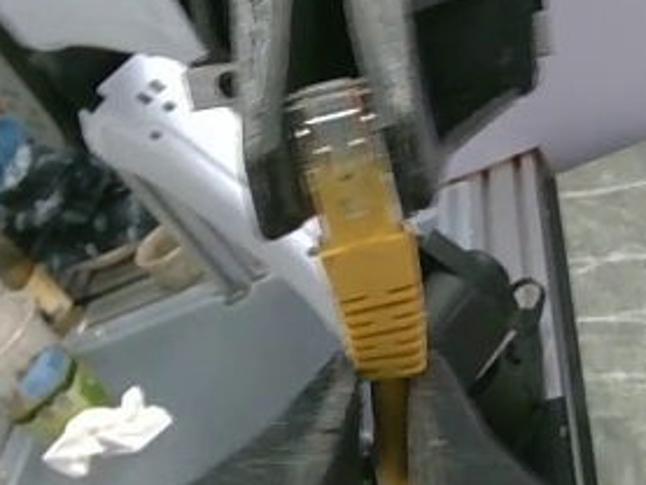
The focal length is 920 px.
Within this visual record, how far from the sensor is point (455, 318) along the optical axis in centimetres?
47.7

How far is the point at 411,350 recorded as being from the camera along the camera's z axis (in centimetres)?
13.2

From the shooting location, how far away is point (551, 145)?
774 millimetres

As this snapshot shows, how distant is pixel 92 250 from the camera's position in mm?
1044

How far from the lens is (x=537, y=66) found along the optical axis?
18.7 cm

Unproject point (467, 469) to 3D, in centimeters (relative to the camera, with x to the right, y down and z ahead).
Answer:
(1.5, 2.3, 9.2)

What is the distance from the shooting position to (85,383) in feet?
2.67

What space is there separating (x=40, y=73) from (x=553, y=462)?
36.0 cm

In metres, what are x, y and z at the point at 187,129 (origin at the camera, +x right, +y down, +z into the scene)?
(-0.072, -0.061, 0.506)

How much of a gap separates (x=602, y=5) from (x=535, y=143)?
0.438 feet

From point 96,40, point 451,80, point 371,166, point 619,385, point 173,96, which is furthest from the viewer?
point 619,385

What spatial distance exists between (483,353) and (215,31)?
31.7cm

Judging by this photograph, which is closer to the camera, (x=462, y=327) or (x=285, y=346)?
(x=462, y=327)

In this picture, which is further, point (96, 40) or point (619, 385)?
point (619, 385)

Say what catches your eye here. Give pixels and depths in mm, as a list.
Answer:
- plug (360, 255): 125 mm

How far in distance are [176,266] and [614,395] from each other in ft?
1.67

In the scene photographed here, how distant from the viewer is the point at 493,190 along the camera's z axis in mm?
775

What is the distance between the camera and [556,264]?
2.187ft
